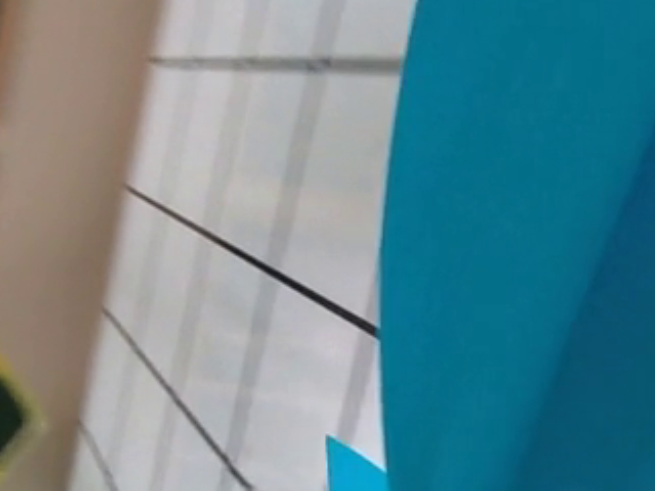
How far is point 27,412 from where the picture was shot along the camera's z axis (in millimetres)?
192

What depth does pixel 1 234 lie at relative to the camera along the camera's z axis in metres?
0.676

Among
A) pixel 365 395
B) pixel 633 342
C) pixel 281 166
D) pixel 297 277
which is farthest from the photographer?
pixel 281 166

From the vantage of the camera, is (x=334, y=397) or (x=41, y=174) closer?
(x=334, y=397)

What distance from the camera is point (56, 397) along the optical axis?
716 mm

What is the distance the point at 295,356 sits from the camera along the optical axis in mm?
359

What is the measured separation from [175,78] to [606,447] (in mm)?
486

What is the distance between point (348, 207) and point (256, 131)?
12.2 centimetres

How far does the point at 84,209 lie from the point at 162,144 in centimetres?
13.5

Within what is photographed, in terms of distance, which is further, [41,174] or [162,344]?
[41,174]

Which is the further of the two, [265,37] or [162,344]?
[162,344]

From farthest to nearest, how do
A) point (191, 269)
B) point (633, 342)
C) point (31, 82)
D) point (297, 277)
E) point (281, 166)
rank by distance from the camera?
point (31, 82) > point (191, 269) > point (281, 166) > point (297, 277) > point (633, 342)

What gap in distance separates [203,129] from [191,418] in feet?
0.585

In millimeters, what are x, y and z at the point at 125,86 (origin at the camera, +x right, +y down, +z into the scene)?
(-163, -129, 689)

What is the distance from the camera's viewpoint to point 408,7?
1.054 feet

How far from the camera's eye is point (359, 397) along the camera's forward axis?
30.6 centimetres

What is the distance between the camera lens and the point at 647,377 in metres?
0.170

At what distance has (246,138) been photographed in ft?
1.485

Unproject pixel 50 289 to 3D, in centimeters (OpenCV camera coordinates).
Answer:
(-23.0, 3.8, 69.7)

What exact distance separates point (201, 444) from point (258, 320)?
9.0 cm

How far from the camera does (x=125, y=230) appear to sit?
2.140ft

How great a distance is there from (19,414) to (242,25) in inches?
13.36

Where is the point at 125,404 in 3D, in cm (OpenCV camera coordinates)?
(-14.3, 11.4, 58.7)
